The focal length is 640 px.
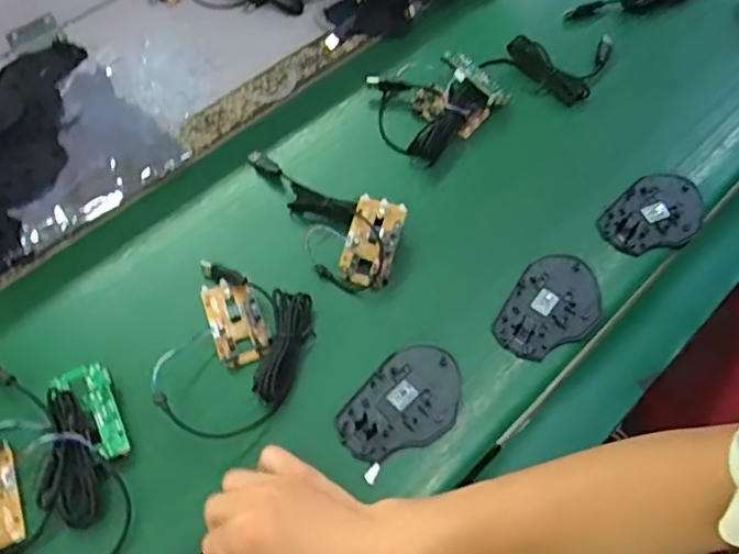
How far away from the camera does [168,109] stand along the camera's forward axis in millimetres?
697

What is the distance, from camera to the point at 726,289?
563 mm

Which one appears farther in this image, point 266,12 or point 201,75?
point 266,12

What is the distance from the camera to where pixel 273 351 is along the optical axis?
20.86 inches

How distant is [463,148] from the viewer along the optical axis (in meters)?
0.673

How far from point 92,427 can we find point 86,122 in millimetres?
347

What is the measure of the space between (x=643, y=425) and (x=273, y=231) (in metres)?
0.789

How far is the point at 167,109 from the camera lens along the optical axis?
69.7cm

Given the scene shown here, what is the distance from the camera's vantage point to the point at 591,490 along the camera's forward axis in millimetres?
412

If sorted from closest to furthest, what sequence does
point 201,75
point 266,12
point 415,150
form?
point 415,150
point 201,75
point 266,12

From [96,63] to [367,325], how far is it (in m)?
0.465

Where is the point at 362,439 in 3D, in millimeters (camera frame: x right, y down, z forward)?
(-6, 125, 497)

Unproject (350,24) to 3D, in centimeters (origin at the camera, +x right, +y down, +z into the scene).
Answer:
(-2.3, -29.8, 76.0)

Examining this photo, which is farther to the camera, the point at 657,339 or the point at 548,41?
the point at 548,41

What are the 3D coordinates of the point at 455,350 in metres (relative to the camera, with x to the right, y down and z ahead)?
(0.072, 0.061, 0.540)

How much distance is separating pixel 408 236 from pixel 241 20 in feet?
1.268

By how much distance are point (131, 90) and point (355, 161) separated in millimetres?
268

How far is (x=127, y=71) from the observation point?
0.733 meters

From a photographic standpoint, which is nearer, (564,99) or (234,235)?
(234,235)

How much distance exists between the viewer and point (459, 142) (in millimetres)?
669

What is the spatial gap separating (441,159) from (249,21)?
323mm

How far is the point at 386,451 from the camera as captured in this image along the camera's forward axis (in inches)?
19.55

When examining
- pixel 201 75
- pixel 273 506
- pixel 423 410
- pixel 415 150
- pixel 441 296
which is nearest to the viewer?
pixel 273 506
